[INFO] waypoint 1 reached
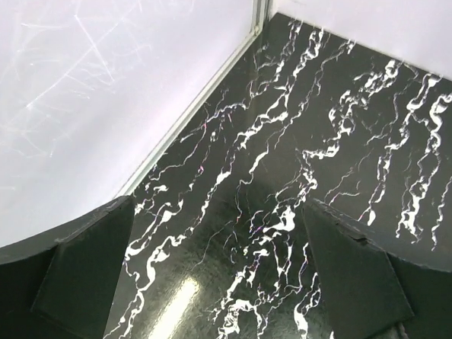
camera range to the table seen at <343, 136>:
521 mm
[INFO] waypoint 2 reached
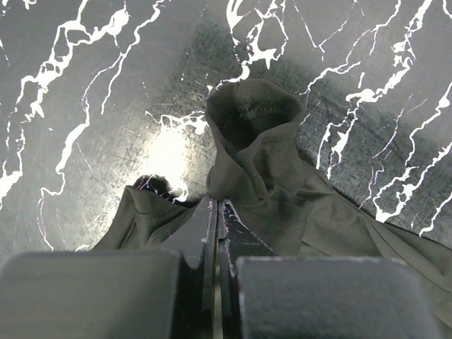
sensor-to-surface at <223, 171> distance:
174 mm
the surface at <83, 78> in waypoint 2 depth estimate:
230 mm
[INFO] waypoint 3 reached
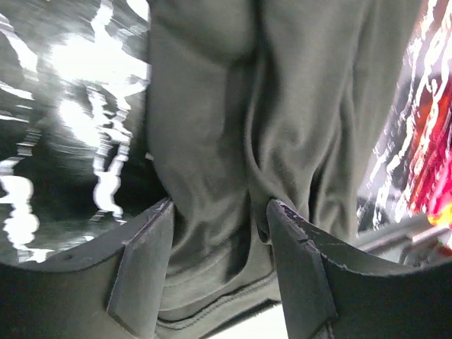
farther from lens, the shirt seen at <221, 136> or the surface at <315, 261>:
the shirt seen at <221, 136>
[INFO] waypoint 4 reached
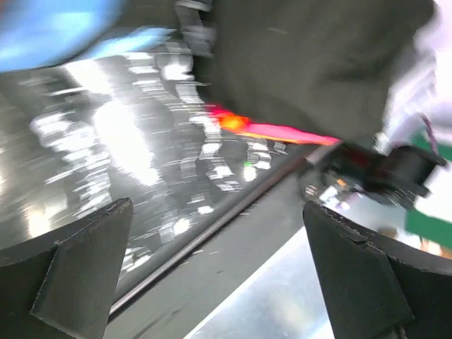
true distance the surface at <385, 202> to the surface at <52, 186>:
426 mm
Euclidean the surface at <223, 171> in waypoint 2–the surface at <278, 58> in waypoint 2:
104 mm
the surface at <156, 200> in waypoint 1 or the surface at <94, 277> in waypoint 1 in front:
the surface at <94, 277> in waypoint 1
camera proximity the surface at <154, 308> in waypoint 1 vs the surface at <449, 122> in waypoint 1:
the surface at <154, 308> in waypoint 1
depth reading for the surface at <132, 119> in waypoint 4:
301 mm
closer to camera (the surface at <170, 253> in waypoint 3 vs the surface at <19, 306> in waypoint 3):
the surface at <19, 306> in waypoint 3
